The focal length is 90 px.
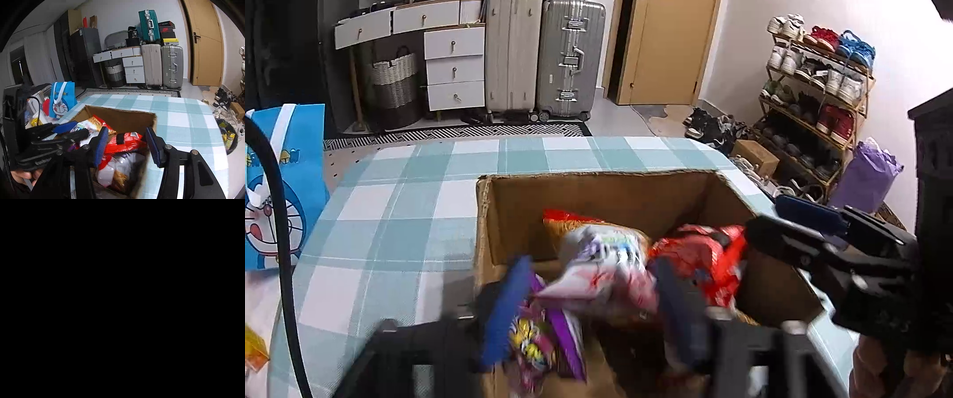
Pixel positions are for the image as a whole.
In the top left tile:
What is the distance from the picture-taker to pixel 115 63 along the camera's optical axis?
176.0cm

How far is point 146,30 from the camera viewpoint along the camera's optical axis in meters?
1.11

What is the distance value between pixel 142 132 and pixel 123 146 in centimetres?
8.9

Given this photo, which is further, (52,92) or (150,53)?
(150,53)

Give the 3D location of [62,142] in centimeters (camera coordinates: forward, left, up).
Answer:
(9.3, 8.2, -4.7)

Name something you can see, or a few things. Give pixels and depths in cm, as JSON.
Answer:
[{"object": "cardboard box", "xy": [122, 116], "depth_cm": 21.3}, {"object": "blue cartoon bag", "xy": [62, 99], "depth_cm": 48.2}, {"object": "checked tablecloth", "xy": [183, 116], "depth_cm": 29.3}, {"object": "red packet", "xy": [128, 142], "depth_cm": 13.7}]

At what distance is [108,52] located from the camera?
150.6 cm

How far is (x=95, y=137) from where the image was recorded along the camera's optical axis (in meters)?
0.09

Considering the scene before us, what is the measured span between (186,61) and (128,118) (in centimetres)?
197.0

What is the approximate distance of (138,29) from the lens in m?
1.30

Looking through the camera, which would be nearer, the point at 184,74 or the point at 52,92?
the point at 52,92

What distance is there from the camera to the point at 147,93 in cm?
149.3

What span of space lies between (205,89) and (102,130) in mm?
1981

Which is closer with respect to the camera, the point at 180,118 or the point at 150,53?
the point at 180,118

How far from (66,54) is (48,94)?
138.2 cm

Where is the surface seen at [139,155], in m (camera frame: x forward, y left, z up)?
(0.128, -0.020, -0.076)

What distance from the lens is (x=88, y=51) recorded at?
1.61 m

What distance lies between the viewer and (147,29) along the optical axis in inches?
42.44
